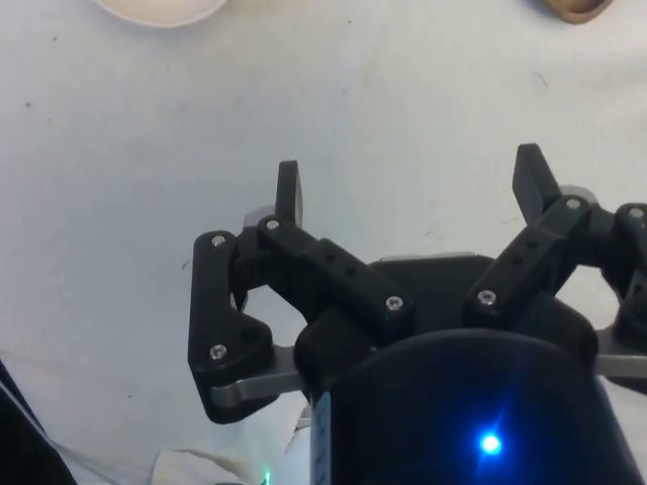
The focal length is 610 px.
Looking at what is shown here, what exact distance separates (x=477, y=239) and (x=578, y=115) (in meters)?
0.137

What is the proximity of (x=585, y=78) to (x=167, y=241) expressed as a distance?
0.377 m

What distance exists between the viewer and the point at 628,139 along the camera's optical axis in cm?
50.1

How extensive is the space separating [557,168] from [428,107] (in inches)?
4.98

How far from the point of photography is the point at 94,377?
2.291ft

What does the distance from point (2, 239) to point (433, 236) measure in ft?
1.301

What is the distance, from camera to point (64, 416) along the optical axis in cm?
74.6

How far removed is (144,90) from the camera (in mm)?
474

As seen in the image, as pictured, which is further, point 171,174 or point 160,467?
point 160,467

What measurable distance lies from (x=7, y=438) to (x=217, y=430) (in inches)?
10.45

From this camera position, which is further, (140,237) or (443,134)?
(140,237)

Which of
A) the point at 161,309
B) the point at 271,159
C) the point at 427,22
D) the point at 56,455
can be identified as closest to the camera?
the point at 427,22

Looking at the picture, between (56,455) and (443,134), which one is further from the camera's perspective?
(56,455)

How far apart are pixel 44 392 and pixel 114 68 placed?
0.426 m

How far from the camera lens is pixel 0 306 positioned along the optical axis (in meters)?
0.628

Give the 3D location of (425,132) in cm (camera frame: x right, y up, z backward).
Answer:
(8.0, 9.7, -49.6)

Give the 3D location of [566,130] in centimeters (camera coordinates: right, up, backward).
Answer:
(19.3, 9.8, -49.6)

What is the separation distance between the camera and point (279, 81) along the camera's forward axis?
0.469m

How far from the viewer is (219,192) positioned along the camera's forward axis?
0.533 metres

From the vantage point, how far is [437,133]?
0.497m

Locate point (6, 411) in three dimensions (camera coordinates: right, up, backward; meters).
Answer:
(-0.381, -0.189, -0.741)

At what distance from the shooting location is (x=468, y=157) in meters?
0.510

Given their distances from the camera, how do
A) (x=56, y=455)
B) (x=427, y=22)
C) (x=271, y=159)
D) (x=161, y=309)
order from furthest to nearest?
(x=56, y=455), (x=161, y=309), (x=271, y=159), (x=427, y=22)
